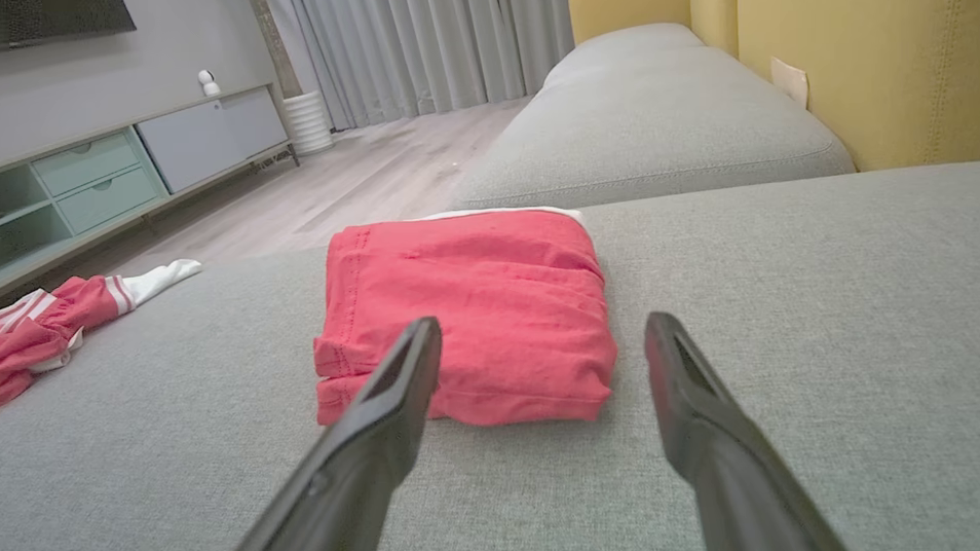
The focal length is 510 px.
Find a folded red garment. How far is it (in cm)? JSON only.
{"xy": [464, 321], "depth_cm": 24.1}
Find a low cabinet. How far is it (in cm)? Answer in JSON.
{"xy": [32, 178], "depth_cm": 173.1}
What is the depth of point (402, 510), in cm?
21.7
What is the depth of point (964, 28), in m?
0.47
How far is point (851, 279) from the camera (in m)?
0.28
